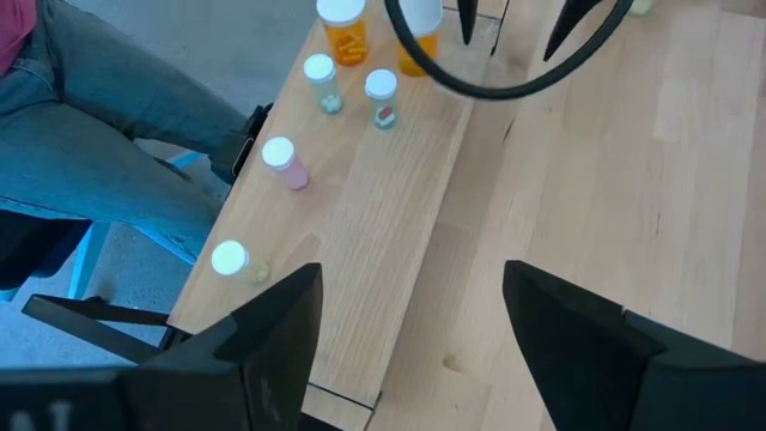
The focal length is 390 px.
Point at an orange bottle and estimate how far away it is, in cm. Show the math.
Pixel: (341, 40)
Edges: (326, 33), (365, 30)
Apparent size = √((365 - 326)² + (33 - 30)²) = 39 px
Real size ≈ 3.8 cm
Depth = focal length × real size / apparent size = 390 × 3.8 / 39 = 38.0 cm
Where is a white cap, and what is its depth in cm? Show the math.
Pixel: (230, 258)
Edges: (216, 271), (241, 246)
Apparent size = √((241 - 216)² + (271 - 246)²) = 35 px
Real size ≈ 2.6 cm
Depth = focal length × real size / apparent size = 390 × 2.6 / 35 = 29.0 cm
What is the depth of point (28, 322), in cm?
122.8
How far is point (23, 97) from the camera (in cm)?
54.9
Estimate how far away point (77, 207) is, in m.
0.64
